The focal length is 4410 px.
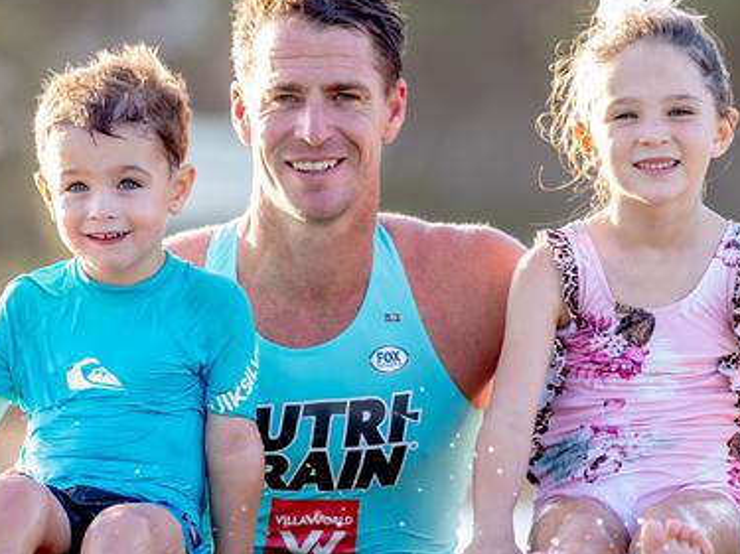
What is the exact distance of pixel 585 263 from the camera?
8.63m

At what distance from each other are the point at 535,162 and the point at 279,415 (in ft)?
135

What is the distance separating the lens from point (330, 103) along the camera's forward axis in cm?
921

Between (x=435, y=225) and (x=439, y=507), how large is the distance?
0.63 m

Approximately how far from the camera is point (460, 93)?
51.4 m

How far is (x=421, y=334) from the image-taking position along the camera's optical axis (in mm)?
9571

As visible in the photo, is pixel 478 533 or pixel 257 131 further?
pixel 257 131

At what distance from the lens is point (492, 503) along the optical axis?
799cm

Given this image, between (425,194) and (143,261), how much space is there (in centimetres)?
4060

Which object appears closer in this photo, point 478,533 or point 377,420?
point 478,533

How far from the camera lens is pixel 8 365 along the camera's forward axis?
8341 mm

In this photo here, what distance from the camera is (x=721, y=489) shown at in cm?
843

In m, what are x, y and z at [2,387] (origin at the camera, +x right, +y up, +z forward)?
(-0.70, -0.21, 8.38)

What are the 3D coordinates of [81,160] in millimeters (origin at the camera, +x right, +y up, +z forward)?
(-532, 215, 8140)

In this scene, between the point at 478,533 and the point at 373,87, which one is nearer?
the point at 478,533

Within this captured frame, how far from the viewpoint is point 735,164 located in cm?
5033

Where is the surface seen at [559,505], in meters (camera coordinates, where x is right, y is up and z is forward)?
(0.36, -0.43, 8.27)

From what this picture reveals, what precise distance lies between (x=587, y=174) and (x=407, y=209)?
38978mm

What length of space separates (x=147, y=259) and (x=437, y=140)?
4297 centimetres

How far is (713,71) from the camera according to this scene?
8.61m

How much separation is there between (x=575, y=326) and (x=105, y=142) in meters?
1.07
